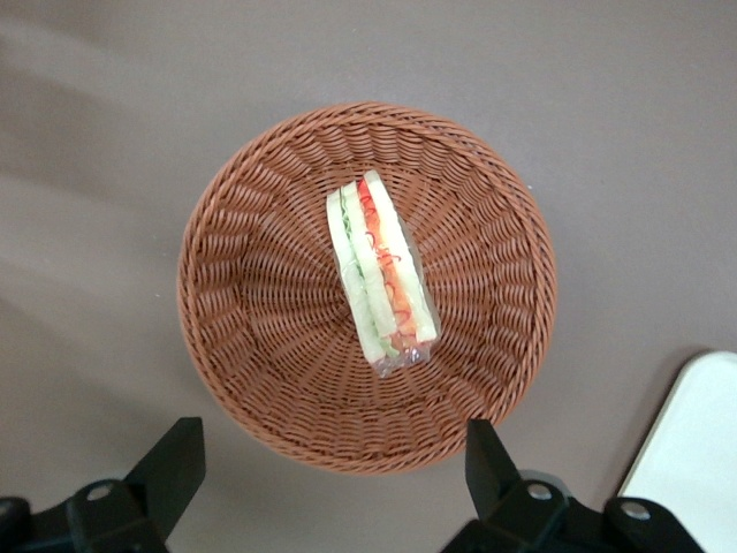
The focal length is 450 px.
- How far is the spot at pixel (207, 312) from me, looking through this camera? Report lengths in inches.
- The depth is 14.2 inches.
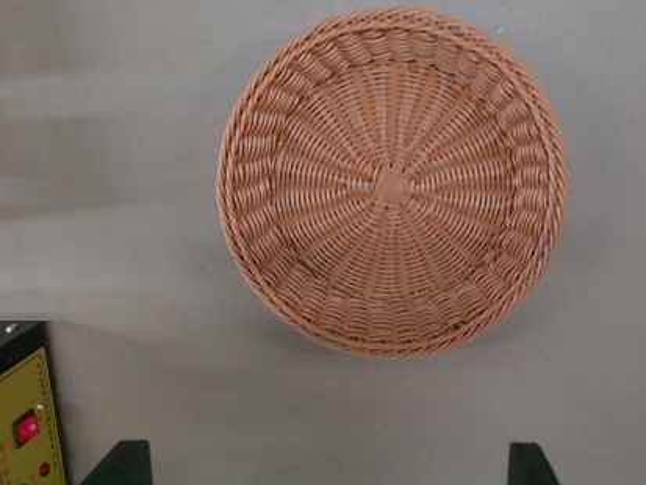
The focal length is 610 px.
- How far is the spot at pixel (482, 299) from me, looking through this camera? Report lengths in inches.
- The depth is 20.9 inches.
